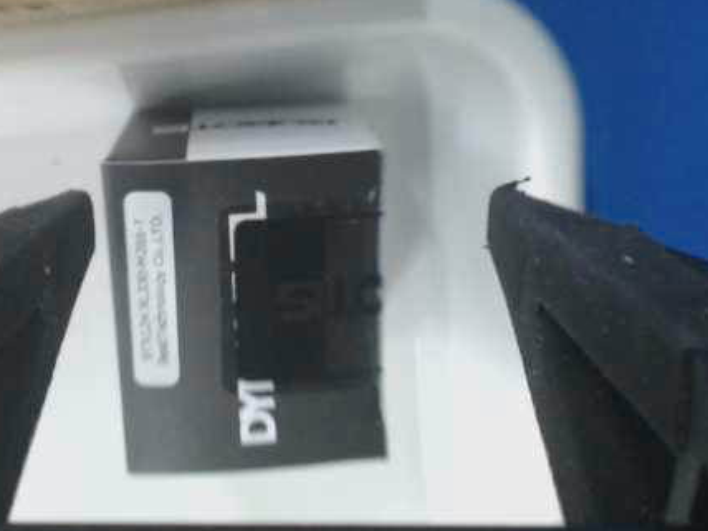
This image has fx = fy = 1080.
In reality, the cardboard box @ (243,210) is 4.5 cm wide.
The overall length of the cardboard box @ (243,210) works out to 6.7 cm.
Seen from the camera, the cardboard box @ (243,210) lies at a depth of 17.7 cm.
